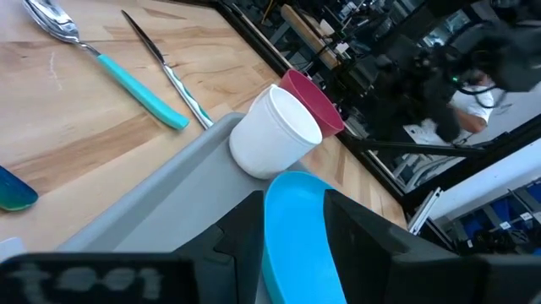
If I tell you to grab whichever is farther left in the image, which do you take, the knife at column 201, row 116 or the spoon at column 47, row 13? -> The spoon.
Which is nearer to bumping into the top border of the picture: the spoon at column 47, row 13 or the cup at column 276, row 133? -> The spoon.
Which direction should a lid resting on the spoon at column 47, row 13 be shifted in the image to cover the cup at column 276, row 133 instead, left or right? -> Right.
